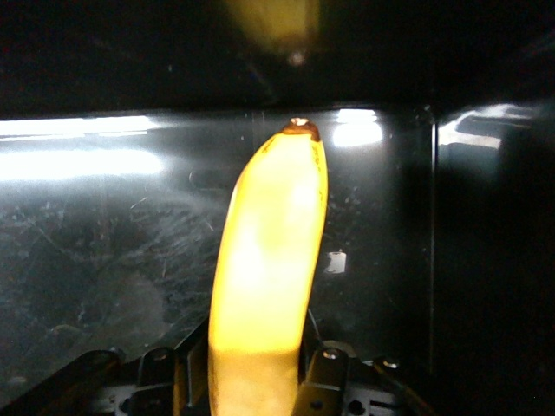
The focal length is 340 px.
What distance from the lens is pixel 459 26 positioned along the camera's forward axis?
0.284ft

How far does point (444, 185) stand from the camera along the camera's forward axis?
0.478 feet

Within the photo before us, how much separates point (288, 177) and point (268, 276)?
3.4 cm

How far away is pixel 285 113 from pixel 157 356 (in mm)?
107

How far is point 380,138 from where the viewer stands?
0.482 ft

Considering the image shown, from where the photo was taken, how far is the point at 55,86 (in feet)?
0.38

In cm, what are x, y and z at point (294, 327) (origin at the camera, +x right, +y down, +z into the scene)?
(0.5, 4.0, 11.6)

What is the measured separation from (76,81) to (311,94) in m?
0.08

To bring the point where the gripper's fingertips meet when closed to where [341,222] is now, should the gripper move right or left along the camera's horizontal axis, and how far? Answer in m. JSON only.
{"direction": "right", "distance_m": 0.038}

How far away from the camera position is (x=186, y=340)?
0.13 m

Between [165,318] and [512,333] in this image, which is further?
[165,318]

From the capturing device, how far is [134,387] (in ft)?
0.34

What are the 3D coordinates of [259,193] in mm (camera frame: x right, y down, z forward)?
(-7, -6, 111)

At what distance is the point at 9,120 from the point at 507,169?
19.9 centimetres

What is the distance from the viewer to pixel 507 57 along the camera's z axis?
10.4cm

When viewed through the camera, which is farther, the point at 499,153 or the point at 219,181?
the point at 219,181

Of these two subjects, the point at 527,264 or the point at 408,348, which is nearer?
the point at 527,264

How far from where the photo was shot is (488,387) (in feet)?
0.43

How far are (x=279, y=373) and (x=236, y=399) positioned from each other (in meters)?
0.02

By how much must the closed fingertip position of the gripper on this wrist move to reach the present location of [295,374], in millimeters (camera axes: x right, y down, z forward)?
(16, -4, -45)

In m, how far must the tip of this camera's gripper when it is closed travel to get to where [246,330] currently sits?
0.05

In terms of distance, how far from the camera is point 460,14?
8.1 cm

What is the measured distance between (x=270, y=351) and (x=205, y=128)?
0.307ft

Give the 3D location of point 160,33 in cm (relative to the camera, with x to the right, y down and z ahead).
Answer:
(-3.0, -4.4, 8.3)
